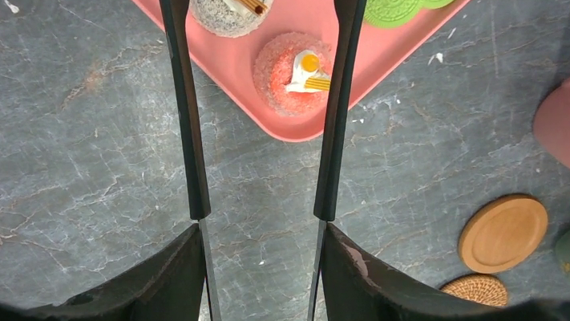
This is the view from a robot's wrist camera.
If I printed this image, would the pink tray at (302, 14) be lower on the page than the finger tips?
No.
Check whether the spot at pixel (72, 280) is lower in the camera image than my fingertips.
Yes.
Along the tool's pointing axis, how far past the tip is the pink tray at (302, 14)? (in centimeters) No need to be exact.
15 centimeters.
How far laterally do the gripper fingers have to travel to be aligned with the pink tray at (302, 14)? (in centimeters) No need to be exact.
Right by 3 centimeters.
